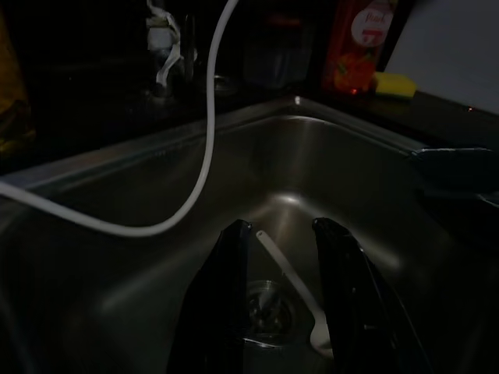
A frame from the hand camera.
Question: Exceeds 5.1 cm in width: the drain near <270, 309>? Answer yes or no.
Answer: yes

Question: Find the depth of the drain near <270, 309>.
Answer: Close to 17.7 in.

